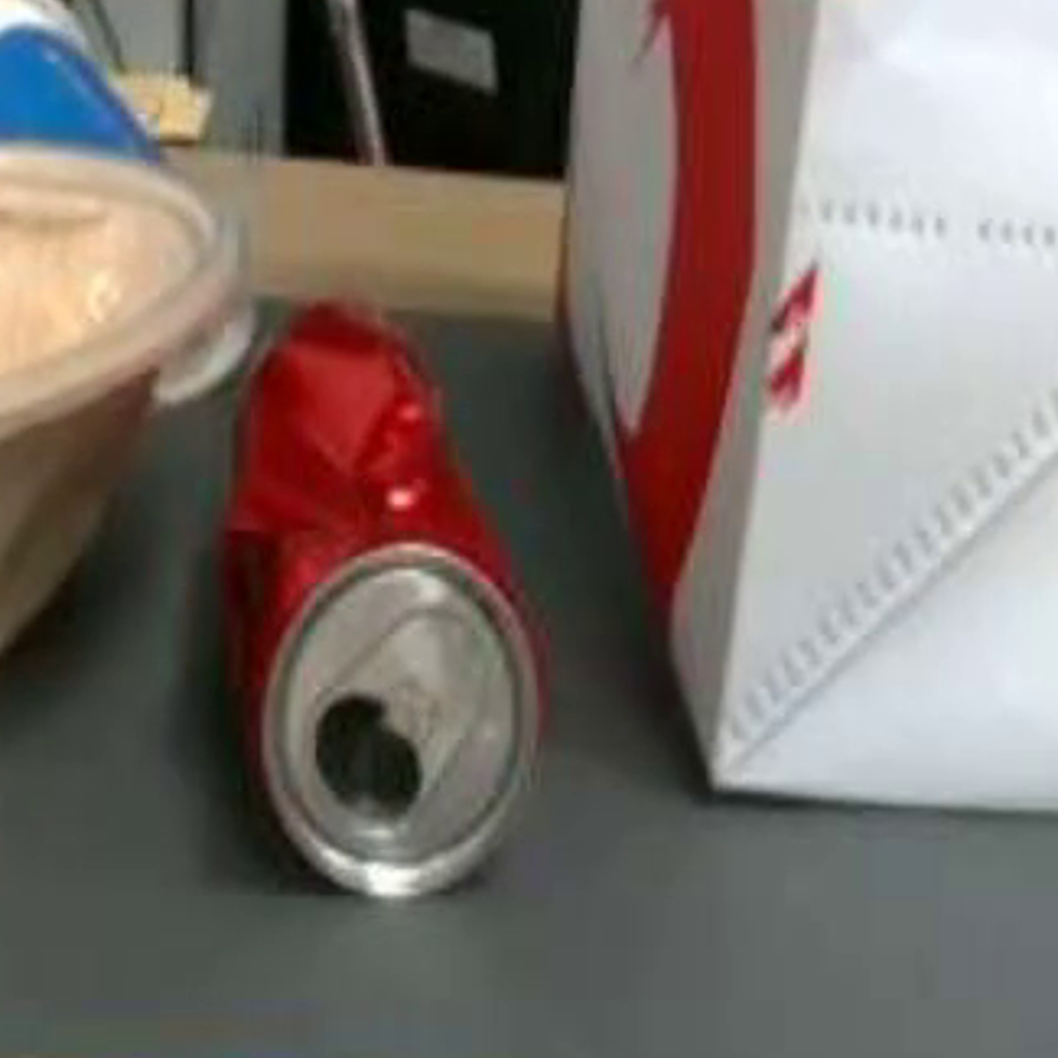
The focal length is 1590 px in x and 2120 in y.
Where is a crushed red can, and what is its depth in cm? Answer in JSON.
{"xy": [379, 642], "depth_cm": 30.4}
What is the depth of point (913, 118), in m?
0.31
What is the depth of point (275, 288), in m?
0.65
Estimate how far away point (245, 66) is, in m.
2.36
